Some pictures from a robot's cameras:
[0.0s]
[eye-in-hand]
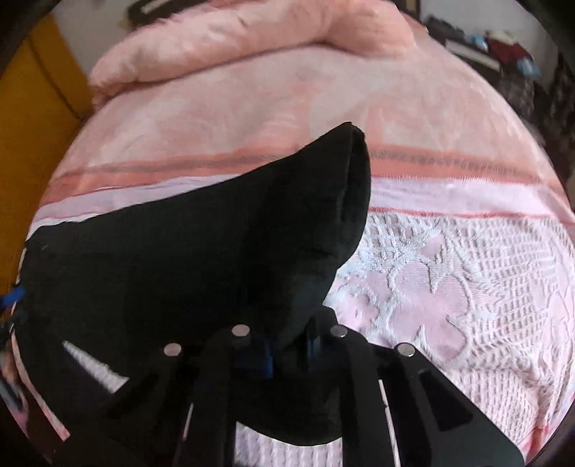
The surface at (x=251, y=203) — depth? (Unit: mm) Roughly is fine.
206

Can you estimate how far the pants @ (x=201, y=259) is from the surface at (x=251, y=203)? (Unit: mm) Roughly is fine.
70

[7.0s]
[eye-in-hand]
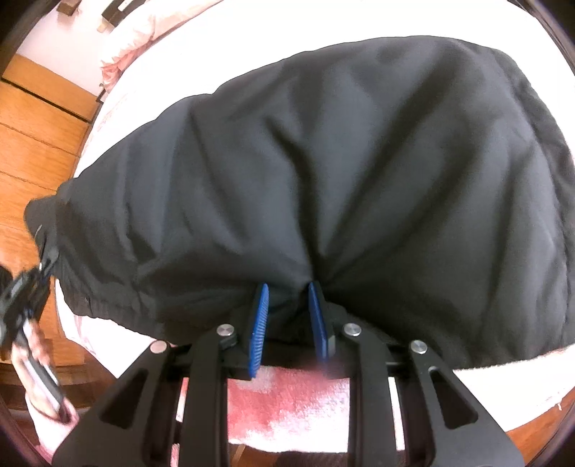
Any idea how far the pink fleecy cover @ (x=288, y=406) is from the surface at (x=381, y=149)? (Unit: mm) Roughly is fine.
153

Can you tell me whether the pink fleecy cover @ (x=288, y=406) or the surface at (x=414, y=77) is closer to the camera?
surface at (x=414, y=77)

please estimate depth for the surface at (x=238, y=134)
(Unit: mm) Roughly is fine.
112

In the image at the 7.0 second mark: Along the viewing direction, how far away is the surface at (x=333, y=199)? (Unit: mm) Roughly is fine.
103

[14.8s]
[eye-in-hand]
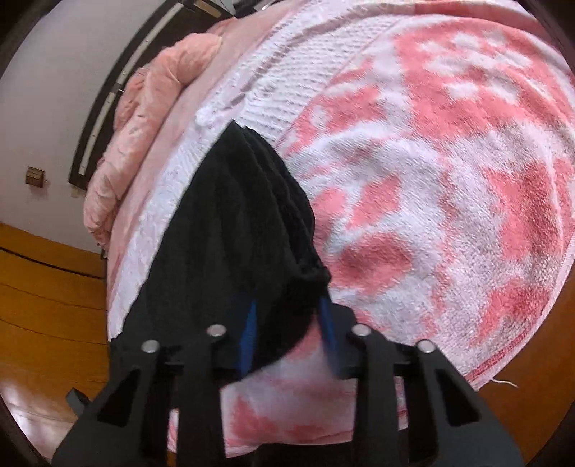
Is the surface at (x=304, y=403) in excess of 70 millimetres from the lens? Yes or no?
Yes

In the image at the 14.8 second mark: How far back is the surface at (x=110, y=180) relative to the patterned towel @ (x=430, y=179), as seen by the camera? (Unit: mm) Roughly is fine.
670

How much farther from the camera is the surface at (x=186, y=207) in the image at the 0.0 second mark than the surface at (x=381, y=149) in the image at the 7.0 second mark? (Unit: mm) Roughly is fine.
126

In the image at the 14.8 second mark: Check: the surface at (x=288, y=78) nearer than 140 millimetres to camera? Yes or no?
No

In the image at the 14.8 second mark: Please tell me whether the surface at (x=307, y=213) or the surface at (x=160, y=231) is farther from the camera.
surface at (x=160, y=231)

